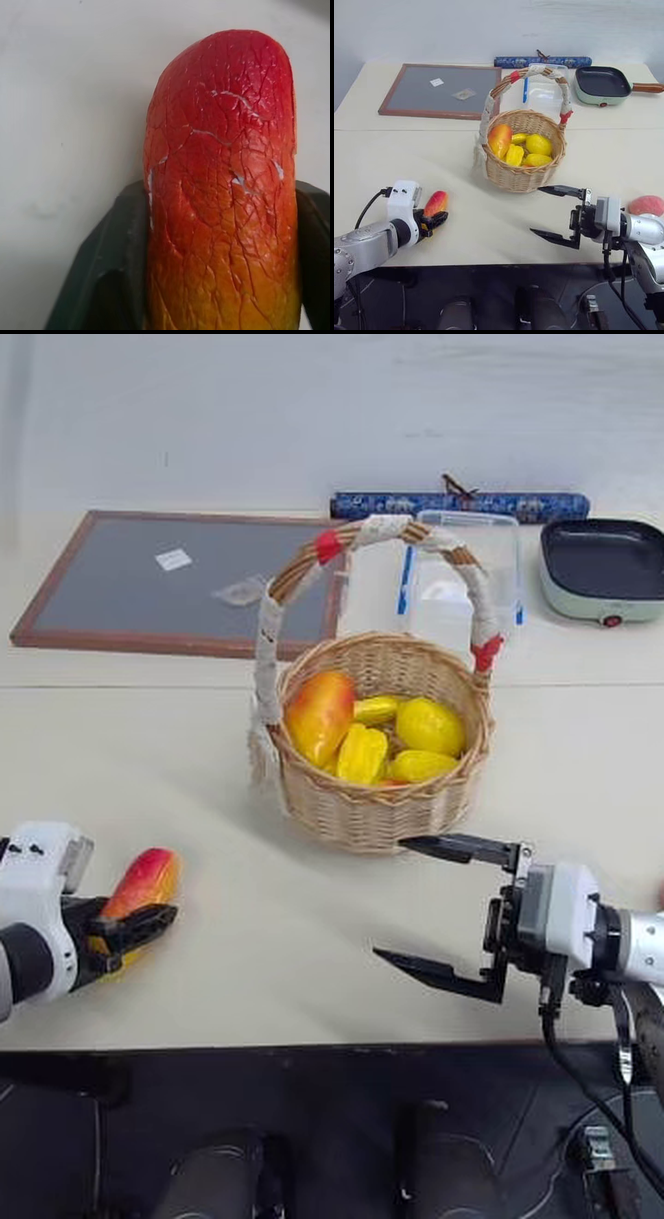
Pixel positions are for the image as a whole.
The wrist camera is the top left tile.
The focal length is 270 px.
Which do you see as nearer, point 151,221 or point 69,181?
point 151,221

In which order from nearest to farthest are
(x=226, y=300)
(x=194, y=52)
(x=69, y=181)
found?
(x=226, y=300) → (x=194, y=52) → (x=69, y=181)

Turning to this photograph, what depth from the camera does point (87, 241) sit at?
67 mm

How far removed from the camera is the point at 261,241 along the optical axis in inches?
2.49

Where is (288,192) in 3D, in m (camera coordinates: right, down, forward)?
(0.032, 0.007, 0.069)

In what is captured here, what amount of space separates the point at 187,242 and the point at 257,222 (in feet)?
0.057

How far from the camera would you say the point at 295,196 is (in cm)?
7.6

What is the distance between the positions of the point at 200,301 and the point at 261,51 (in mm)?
69

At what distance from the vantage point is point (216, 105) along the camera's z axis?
73mm

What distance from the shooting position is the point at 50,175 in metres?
0.111

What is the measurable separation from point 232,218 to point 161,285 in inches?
0.94

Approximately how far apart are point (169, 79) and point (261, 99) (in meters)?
0.028

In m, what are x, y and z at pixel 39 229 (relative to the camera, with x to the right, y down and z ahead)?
(-0.047, 0.025, 0.105)

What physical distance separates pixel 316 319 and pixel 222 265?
28 mm

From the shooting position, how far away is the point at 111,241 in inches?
2.44

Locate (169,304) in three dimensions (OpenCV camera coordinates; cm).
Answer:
(0.1, 3.3, 6.4)

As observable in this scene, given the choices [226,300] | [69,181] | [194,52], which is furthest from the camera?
[69,181]

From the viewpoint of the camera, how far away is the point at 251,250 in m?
0.062

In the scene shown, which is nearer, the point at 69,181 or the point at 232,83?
the point at 232,83

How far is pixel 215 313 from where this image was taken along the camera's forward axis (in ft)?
0.198

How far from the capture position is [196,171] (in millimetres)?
69

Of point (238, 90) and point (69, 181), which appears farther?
point (69, 181)
